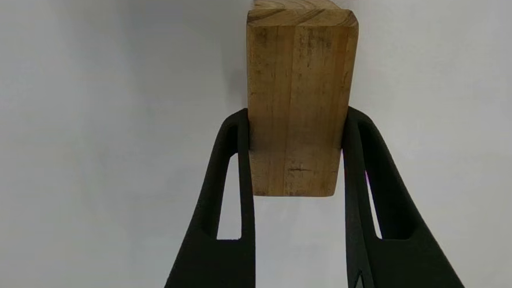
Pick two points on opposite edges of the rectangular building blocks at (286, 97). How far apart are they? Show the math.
Real span ≈ 3.5 cm
Edge pixels: (247, 97), (349, 97)
Span in pixels = 349 - 247 = 102 px
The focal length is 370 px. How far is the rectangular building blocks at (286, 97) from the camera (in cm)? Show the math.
Depth = focal length · real span / span in pixels = 370 · 3.5 / 102 = 12.7 cm
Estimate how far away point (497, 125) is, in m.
0.217
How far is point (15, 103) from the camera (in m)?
0.182
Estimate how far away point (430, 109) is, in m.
0.208
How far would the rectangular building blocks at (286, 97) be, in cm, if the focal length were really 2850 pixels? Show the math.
Depth = focal length · real span / span in pixels = 2850 · 3.5 / 102 = 97.8 cm
